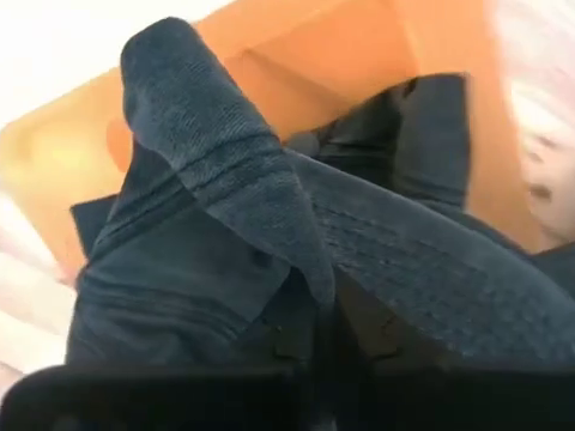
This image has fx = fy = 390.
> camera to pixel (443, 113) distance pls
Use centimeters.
18.2 cm
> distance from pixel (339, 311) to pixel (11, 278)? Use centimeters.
26.1 cm
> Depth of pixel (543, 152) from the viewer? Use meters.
0.195 m
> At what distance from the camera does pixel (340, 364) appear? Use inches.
3.1 in
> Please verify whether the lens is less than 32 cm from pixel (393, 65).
Yes
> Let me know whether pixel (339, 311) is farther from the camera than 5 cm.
Yes
